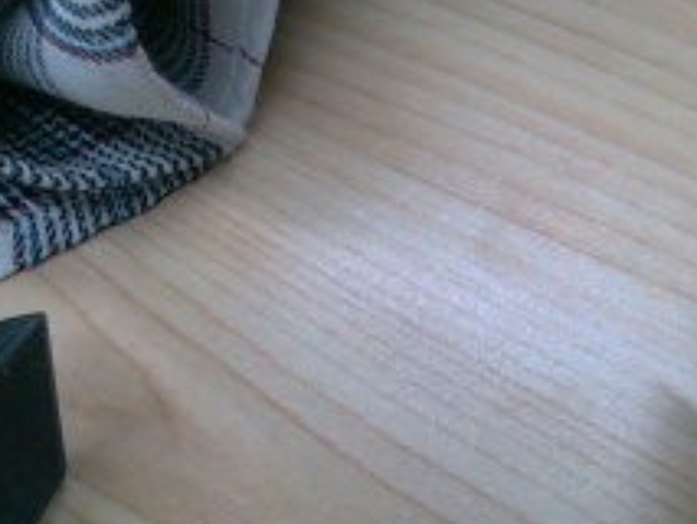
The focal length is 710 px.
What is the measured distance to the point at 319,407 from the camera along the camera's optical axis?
0.101 metres

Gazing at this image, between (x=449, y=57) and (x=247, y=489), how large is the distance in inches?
3.37

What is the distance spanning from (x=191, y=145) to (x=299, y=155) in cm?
1.8

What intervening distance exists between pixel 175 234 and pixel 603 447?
0.072 meters

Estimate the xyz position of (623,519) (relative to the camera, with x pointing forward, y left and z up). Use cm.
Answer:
(9.5, -3.7, -3.5)

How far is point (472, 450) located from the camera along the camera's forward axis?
0.325ft

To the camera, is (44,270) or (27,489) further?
(44,270)

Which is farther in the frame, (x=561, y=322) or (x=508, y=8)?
(x=508, y=8)

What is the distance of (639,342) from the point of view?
0.107 meters

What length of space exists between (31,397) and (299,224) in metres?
0.053

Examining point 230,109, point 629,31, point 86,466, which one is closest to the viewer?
point 86,466

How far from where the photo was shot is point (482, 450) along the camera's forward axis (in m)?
0.099

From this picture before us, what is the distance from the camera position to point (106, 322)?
10.7 cm

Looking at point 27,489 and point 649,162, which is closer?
point 27,489

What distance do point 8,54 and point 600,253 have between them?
9.5 cm

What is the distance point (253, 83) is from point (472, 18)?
0.160 feet

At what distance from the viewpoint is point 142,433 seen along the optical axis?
0.099 m

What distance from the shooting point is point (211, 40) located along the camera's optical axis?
0.116 m

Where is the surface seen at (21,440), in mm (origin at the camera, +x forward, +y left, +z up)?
(72, 34, -19)

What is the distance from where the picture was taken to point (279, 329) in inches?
4.22

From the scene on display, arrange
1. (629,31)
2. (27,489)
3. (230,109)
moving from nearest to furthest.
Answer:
1. (27,489)
2. (230,109)
3. (629,31)

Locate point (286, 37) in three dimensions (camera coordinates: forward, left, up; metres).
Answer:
(0.136, 0.012, 0.042)

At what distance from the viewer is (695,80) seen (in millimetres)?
133
